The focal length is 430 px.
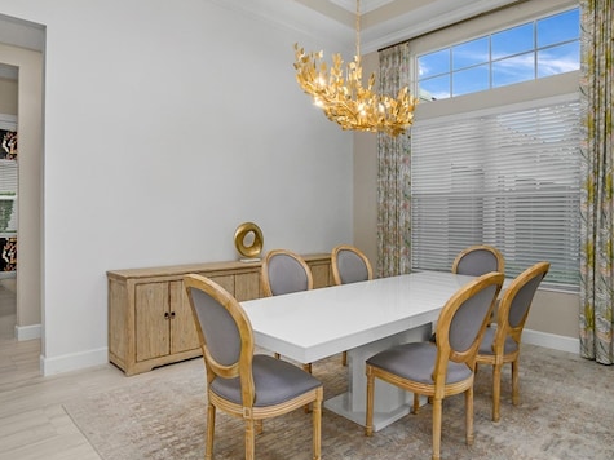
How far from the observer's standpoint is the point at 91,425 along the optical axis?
7.99 feet

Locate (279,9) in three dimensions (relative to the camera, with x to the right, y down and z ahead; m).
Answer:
(-0.29, -2.32, 4.44)

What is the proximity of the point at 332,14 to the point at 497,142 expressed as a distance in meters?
2.22

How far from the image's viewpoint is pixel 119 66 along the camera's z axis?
3431mm

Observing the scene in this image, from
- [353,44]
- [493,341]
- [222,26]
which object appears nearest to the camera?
[493,341]

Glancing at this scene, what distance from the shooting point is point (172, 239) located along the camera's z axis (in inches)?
151

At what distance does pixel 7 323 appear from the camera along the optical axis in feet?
15.3

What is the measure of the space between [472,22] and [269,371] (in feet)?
13.5

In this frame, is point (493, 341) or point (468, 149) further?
point (468, 149)

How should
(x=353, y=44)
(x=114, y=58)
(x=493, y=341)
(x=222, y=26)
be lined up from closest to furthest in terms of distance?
(x=493, y=341) → (x=114, y=58) → (x=222, y=26) → (x=353, y=44)

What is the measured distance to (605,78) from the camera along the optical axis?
3595mm

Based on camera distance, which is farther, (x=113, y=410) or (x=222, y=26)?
(x=222, y=26)

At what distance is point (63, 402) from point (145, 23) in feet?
9.85

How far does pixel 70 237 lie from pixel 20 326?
162 centimetres

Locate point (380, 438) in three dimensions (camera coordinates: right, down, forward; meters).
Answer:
(0.39, 1.11, 2.38)

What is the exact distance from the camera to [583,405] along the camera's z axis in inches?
113

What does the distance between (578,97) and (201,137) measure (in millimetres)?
3359

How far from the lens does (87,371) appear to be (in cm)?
327

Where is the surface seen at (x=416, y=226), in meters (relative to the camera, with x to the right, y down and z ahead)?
(1.25, -0.04, 5.01)

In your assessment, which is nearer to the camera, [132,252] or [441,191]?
[132,252]

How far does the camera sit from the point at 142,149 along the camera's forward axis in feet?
11.8

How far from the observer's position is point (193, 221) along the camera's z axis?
397cm

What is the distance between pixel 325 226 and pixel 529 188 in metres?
2.22
